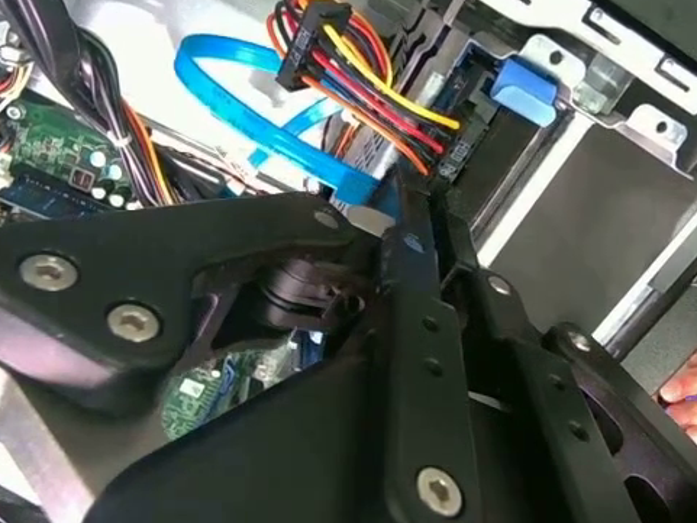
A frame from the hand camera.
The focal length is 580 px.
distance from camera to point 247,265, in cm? Close to 9.5 centimetres.
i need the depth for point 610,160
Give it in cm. Around 22.8 centimetres.
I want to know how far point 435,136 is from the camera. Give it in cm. Roughly 14.9 centimetres.
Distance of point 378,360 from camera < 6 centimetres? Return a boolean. False
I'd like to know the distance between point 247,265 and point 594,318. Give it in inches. I'd say 4.9 inches.
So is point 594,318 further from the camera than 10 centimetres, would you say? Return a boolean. True
